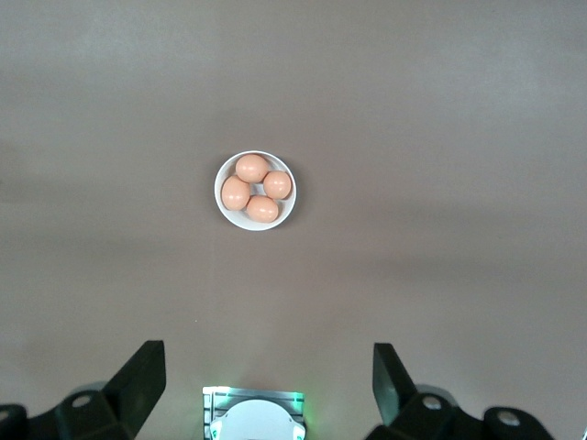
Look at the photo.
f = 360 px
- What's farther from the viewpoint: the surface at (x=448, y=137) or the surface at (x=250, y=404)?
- The surface at (x=250, y=404).
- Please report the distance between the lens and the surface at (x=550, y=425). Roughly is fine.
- 711 millimeters.
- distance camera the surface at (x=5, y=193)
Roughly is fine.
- 571 millimeters.
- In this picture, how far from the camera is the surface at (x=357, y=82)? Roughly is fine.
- 518 millimeters.
